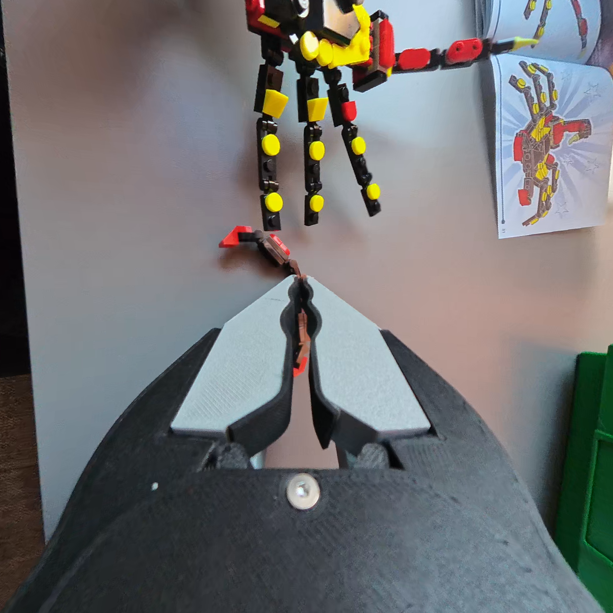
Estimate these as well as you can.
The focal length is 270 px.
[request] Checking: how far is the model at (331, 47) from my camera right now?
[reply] 11.1 centimeters
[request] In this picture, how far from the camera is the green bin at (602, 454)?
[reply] 18.9 centimeters
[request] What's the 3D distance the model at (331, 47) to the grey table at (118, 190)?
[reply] 11.8 centimeters
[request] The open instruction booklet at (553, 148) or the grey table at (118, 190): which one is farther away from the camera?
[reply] the open instruction booklet
